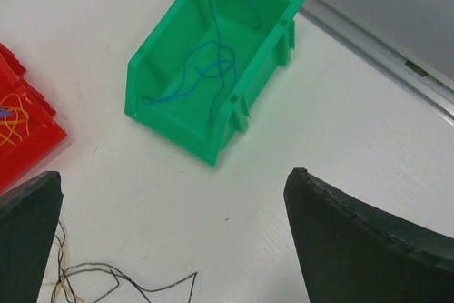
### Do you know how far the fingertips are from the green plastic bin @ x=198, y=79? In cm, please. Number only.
32.3

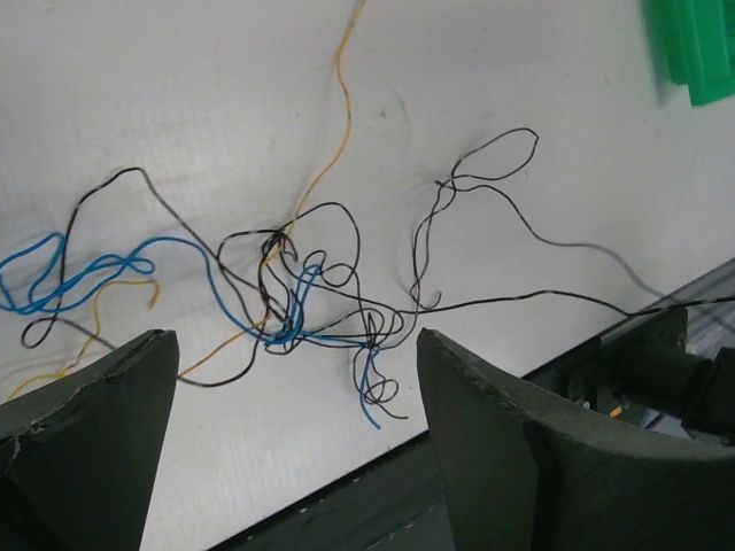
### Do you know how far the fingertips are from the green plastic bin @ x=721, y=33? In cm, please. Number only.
44.7

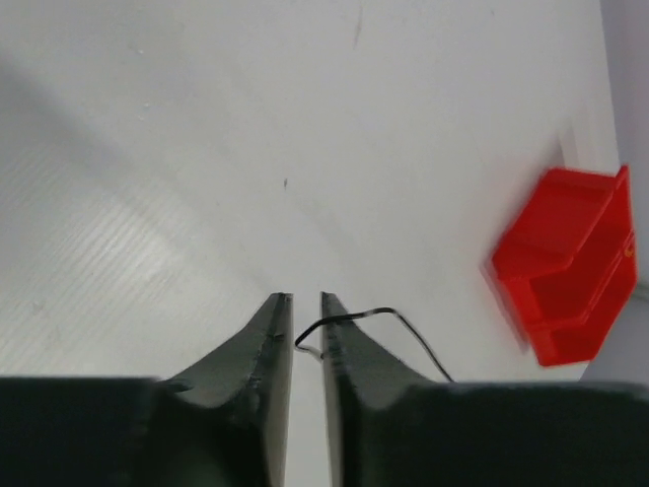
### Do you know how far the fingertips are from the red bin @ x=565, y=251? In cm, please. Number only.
41.7

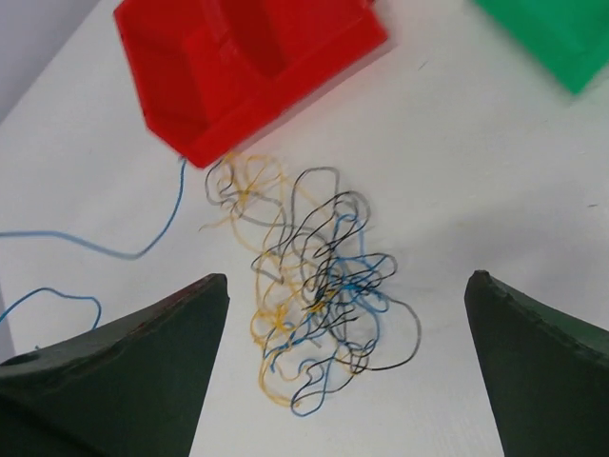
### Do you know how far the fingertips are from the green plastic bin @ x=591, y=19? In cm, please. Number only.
27.9

